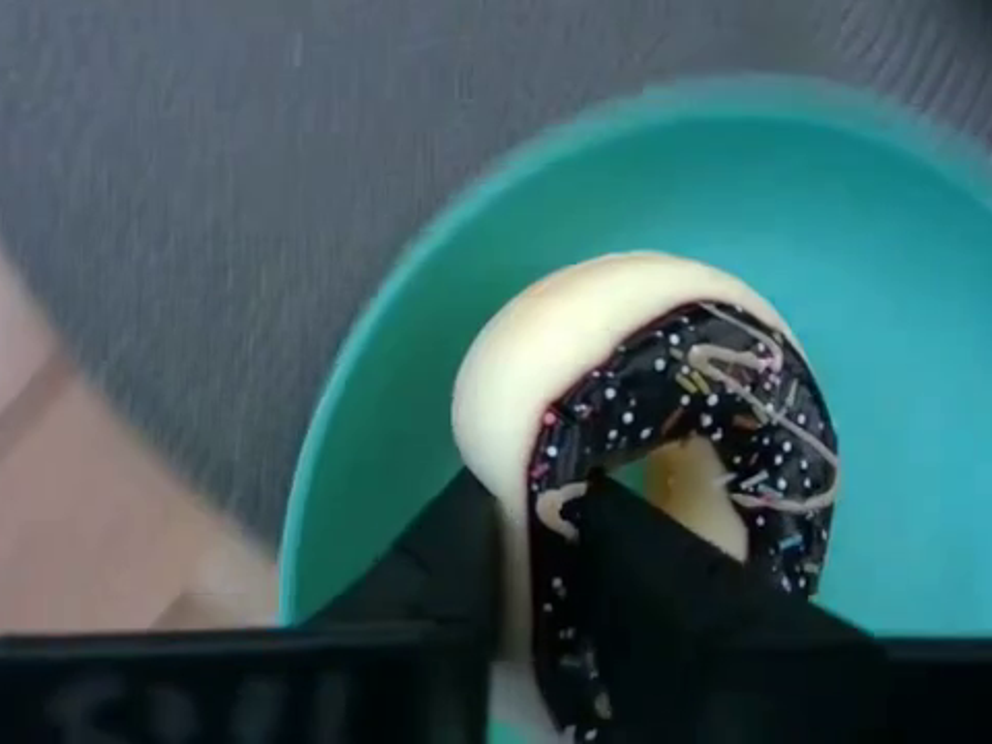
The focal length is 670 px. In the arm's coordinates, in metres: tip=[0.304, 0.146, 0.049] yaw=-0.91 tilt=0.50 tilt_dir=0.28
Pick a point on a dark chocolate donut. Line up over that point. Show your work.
Dark chocolate donut: pixel (685, 414)
Going straight down, the gripper lands at: (500, 488)
Offset right in the image ≈ 0.018 m
Offset up in the image ≈ 0.013 m
Image right, in the arm's axes = (cos(yaw), sin(yaw)) = (cos(-0.91), sin(-0.91)) = (0.614, -0.790)
Image up, in the arm's axes = (-sin(yaw), cos(yaw)) = (0.790, 0.614)
Move = offset right × image right + offset up × image up = 0.018 × (0.614, -0.790) + 0.013 × (0.790, 0.614) = (0.021, -0.006) m
Target = tip + move = (0.304, 0.146) + (0.021, -0.006) = (0.325, 0.140) m
Distance to move = √(0.021² + (-0.006)²) = 0.022 m
Lined up before moving (within 0.02 m)? 0.022 ≥ 0.02, so no
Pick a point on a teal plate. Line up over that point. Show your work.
Teal plate: pixel (974, 311)
Going straight down, the gripper lands at: (500, 488)
Offset right in the image ≈ 0.112 m
Offset up in the image ≈ 0.041 m
Image right, in the arm's axes = (cos(yaw), sin(yaw)) = (cos(-0.91), sin(-0.91)) = (0.614, -0.790)
Image up, in the arm's axes = (-sin(yaw), cos(yaw)) = (0.790, 0.614)
Move = offset right × image right + offset up × image up = 0.112 × (0.614, -0.790) + 0.041 × (0.790, 0.614) = (0.101, -0.063) m
Target = tip + move = (0.304, 0.146) + (0.101, -0.063) = (0.405, 0.083) m
Distance to move = √(0.101² + (-0.063)²) = 0.119 m
Lined up before moving (within 0.02 m)? 0.119 ≥ 0.02, so no
